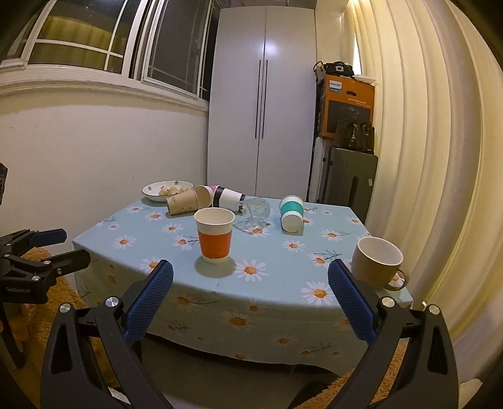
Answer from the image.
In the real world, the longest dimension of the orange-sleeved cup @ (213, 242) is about 0.109 meters.
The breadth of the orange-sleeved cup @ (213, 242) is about 0.058 meters.
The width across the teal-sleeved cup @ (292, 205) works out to 0.061 meters.
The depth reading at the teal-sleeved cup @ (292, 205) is 0.506 meters.
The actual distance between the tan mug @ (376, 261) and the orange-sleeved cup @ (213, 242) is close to 0.282 meters.
